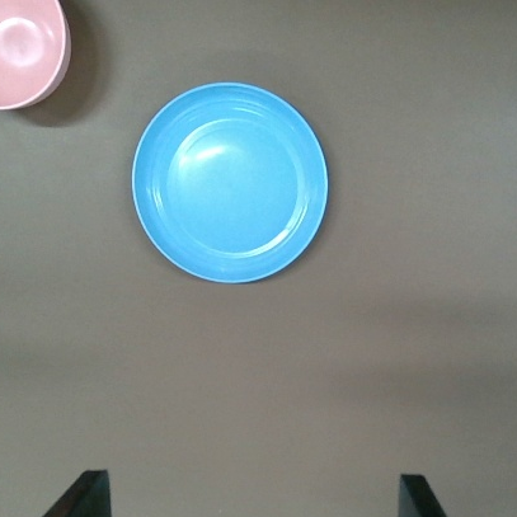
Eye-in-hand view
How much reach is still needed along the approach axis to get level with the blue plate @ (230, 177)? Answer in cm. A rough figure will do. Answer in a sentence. In the pointing direction, the distance still to close between the jaws and the blue plate @ (230, 177) is 38 cm.
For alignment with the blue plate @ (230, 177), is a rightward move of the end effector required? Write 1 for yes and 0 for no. 0
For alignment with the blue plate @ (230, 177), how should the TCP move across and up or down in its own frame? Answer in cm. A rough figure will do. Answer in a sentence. To center the blue plate @ (230, 177) on the tool axis, the gripper moves 5 cm left and 15 cm up.
